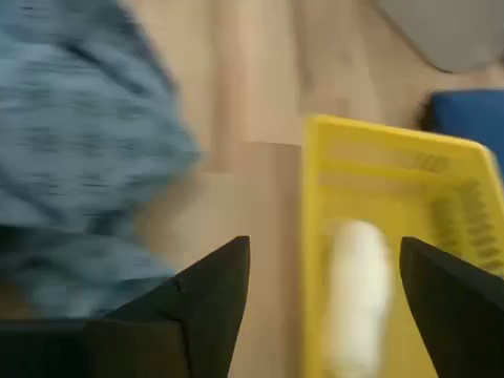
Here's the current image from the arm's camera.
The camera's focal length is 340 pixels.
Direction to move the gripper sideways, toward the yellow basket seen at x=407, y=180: right.
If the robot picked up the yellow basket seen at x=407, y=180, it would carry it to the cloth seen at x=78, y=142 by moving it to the left in the frame.
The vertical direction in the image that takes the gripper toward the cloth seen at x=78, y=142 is up.
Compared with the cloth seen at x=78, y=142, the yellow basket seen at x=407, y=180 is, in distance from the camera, farther.
